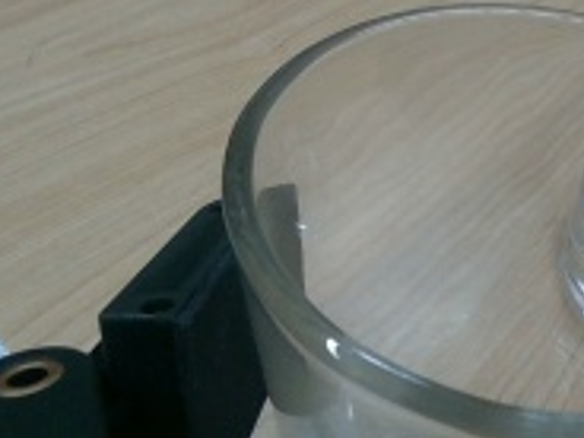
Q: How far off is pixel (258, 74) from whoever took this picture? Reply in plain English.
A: Pixel (258, 74) has a depth from the camera of 26.5 cm.
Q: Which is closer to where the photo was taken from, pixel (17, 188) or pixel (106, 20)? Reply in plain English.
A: Looking at pixel (17, 188) and pixel (106, 20), the camera sits closer to pixel (17, 188).
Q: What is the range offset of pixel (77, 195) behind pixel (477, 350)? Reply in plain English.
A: The depth of pixel (77, 195) exceeds that of pixel (477, 350) by 7.5 cm.
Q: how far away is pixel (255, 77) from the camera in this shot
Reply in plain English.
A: Measured from the camera, pixel (255, 77) is 26.4 cm away.
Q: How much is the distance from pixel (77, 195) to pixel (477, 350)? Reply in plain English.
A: Between pixel (77, 195) and pixel (477, 350), the distance is 13.4 cm.
